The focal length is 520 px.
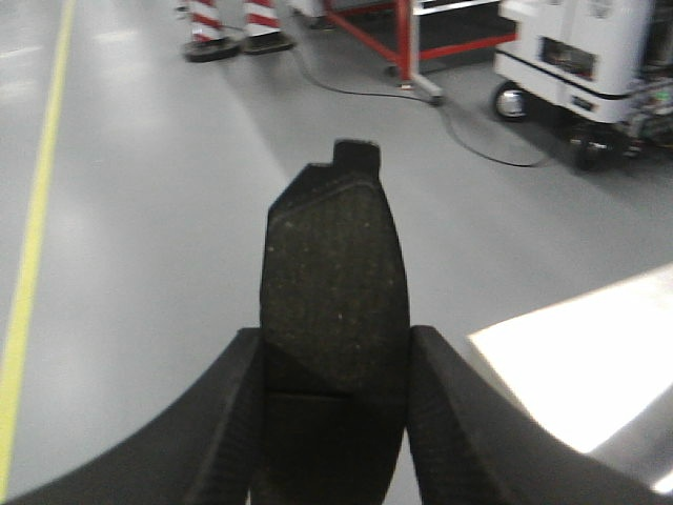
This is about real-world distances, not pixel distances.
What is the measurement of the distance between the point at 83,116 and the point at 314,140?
1349mm

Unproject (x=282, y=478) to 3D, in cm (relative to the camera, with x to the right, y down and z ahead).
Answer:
(-1.2, 5.4, 11.6)

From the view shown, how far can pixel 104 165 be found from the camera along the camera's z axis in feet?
7.859

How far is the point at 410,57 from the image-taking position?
2.811 meters

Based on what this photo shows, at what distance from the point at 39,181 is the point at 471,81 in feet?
7.390

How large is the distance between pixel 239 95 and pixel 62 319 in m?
1.791

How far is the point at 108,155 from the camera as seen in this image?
2.480m

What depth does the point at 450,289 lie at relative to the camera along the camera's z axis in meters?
1.627

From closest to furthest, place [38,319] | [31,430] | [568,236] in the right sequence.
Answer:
[31,430]
[38,319]
[568,236]

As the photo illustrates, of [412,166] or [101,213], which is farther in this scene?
[412,166]

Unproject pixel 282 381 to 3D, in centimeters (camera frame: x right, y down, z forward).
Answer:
(-1.2, 3.2, 11.4)

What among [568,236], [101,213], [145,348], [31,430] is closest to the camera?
[31,430]

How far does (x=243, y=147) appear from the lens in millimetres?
2467

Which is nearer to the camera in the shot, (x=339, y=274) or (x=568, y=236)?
(x=339, y=274)

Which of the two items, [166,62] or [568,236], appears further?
[166,62]

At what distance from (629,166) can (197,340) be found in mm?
1803

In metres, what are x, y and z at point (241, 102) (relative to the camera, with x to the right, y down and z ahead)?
(-0.524, -0.746, 2.913)

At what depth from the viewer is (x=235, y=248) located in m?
1.840

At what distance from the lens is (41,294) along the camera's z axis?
170.7 centimetres

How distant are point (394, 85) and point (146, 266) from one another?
181.0cm

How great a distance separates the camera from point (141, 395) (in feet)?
4.464

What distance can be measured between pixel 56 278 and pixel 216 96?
1.593m

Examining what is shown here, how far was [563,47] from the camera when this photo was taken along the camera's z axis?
2009 millimetres
